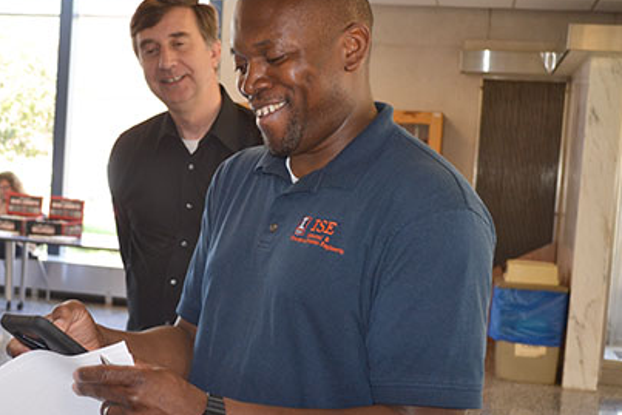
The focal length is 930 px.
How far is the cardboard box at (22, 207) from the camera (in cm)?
911.7
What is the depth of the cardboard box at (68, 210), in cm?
901.6
